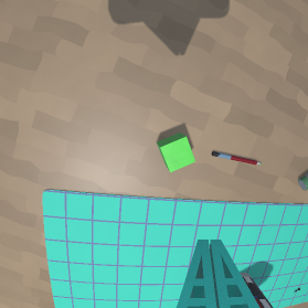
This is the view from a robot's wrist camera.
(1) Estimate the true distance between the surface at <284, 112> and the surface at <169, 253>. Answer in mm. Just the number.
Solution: 328
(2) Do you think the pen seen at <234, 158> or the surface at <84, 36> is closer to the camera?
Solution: surface at <84, 36>
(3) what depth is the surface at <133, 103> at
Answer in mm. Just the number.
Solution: 379
